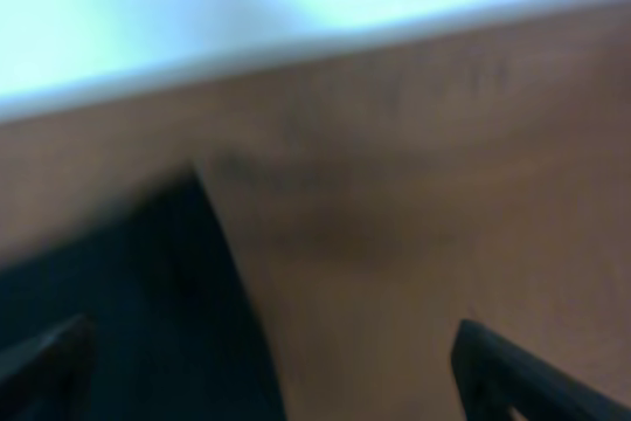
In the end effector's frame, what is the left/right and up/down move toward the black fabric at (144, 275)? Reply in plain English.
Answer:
The alignment correction needed for the black fabric at (144, 275) in gripper coordinates is 6.9 cm left and 4.3 cm down.
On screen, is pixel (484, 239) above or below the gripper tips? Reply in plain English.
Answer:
Pixel (484, 239) appears above the gripper tips in the picture.
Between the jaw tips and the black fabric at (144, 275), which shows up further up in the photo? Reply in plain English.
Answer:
The black fabric at (144, 275) is further up in the photo.
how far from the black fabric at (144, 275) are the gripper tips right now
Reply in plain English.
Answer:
The gap from the gripper tips to the black fabric at (144, 275) is around 12.5 cm.
